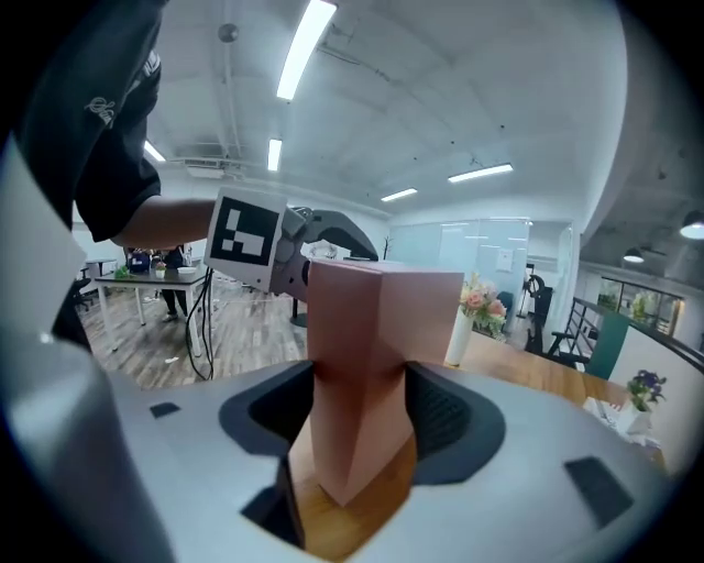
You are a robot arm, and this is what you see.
viewer distance to the point at <208, 251>: 12 cm.
depth at the point at <310, 231>: 19 cm.
closest between the point at <295, 355> and the point at <364, 184>: The point at <295, 355>.
the point at <484, 181> z distance from camera: 307 cm.
the point at <255, 239> or the point at <259, 170> in front: The point at <255, 239>.
the point at <484, 181> to the point at <259, 170> straight line: 572 cm.
Euclidean distance the point at <310, 231> to the point at <295, 355>: 184 cm.
